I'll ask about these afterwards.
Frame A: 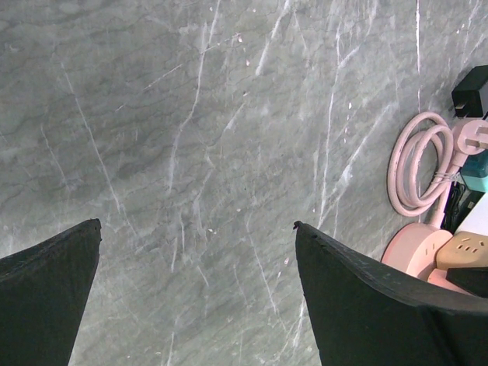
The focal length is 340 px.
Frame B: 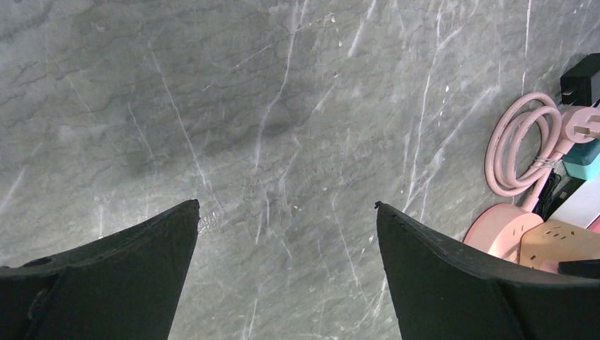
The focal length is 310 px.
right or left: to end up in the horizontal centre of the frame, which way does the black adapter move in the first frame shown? Left
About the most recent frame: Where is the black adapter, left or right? Right
